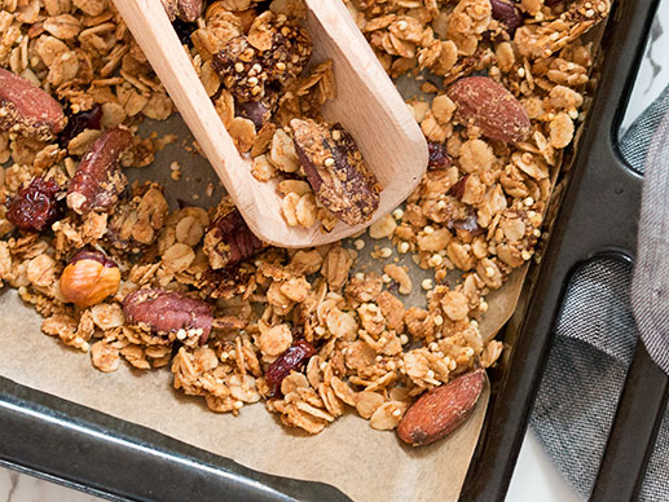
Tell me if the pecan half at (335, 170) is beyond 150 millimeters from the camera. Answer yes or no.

yes

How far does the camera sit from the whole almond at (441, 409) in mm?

approximately 349 millimeters

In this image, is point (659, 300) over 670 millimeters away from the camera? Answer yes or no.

no

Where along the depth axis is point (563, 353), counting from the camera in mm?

approximately 361 millimeters

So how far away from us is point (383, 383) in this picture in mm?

approximately 354 millimeters

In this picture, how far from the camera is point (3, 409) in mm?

approximately 333 millimeters

